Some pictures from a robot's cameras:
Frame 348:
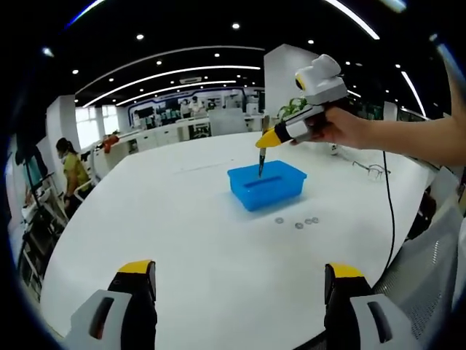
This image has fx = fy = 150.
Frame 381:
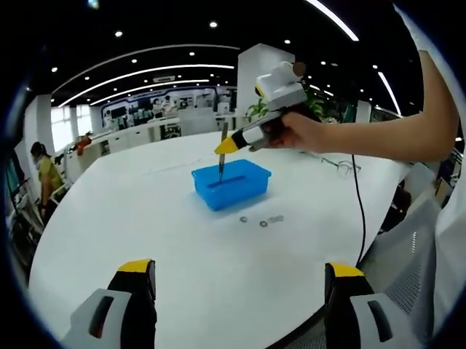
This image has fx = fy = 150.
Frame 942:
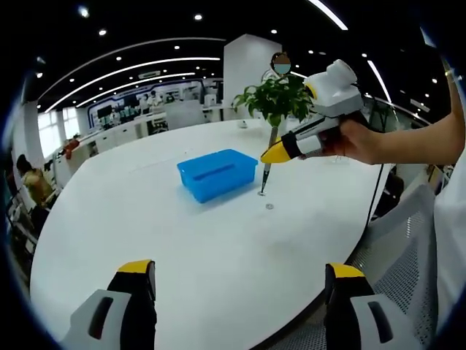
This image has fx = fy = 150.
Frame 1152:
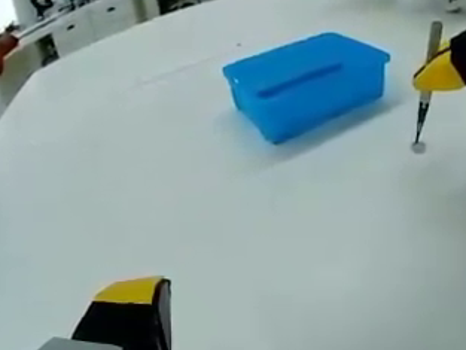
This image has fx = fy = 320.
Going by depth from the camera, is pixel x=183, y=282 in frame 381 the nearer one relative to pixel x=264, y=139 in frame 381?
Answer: yes
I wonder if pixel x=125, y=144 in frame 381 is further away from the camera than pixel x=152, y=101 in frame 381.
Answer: no
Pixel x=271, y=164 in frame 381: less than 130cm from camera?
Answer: yes
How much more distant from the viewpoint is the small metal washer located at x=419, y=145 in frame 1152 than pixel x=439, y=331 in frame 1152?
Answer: 11.5cm, approximately.
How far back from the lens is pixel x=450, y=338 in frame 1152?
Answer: Approximately 14.0cm.
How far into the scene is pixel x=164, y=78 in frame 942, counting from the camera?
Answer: It's 416.0cm away.
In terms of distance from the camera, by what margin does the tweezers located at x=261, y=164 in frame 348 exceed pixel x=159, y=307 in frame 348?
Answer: I'd say 14.7cm.
